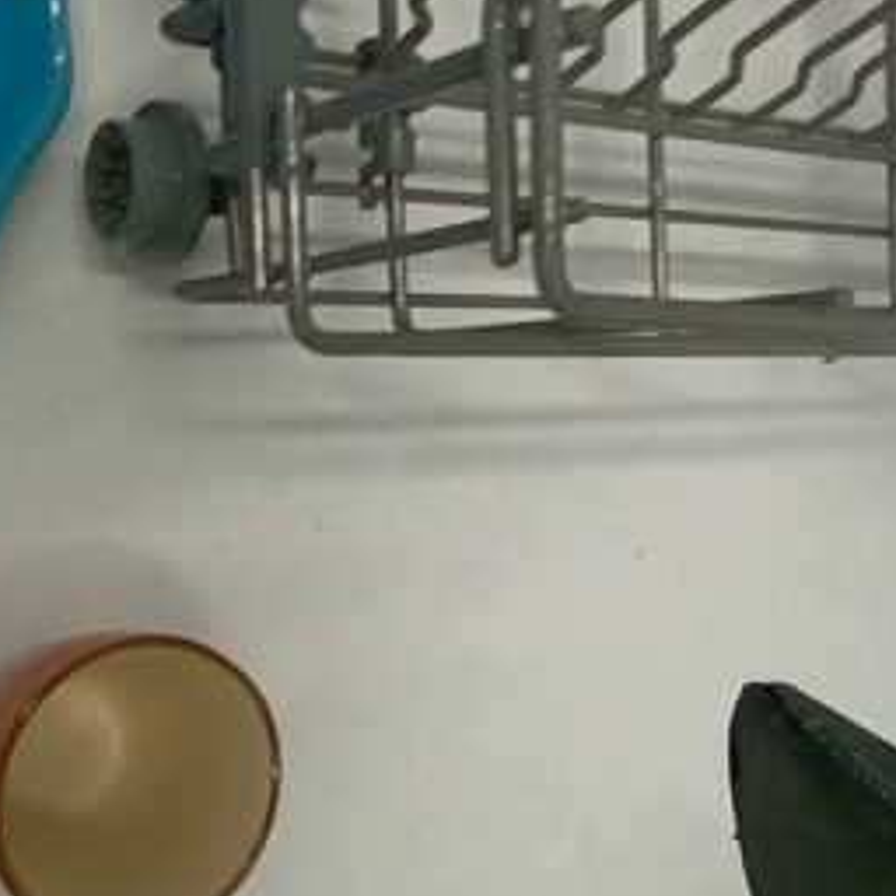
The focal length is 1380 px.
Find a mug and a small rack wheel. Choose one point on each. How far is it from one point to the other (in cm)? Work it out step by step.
Mug: at (131, 750), depth ~ 32.8 cm
Small rack wheel: at (145, 183), depth ~ 29.1 cm
Gap in the image plane ~ 12.7 cm
Depth gap = 32.8 - 29.1 = 3.7 cm
Distance = sqrt(gap in the image plane**2 + depth gap**2) = sqrt(12.7**2 + 3.7**2) = 13.2 cm
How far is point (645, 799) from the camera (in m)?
0.450
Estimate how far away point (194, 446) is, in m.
0.343
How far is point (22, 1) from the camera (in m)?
0.289
